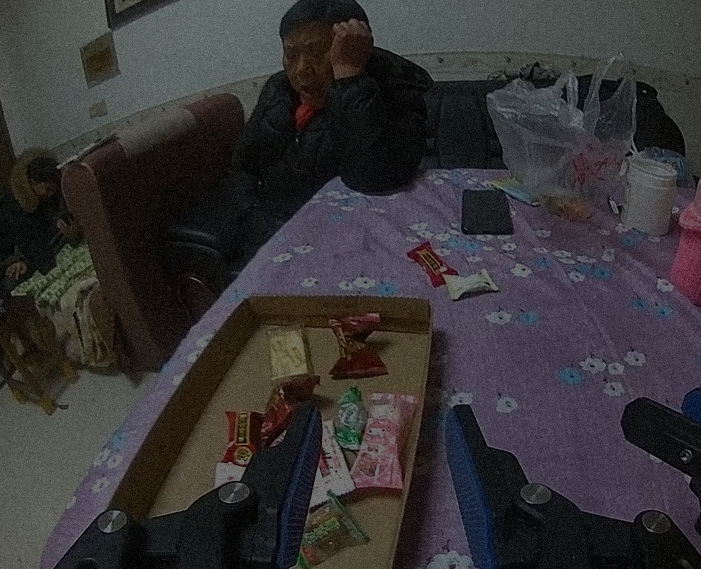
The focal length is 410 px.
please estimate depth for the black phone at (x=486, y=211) Approximately 62.5 cm.
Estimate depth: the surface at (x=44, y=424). Approximately 140.5 cm.
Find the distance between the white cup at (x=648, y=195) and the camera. Approximately 48.9 cm.
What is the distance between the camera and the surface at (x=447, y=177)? Approximately 78.5 cm.
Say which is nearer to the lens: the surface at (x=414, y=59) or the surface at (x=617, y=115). The surface at (x=617, y=115).
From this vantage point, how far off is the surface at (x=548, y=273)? Approximately 46.7 cm.
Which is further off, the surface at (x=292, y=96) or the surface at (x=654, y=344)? The surface at (x=292, y=96).
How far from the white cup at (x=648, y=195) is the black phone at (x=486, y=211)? Approximately 26.3 cm.
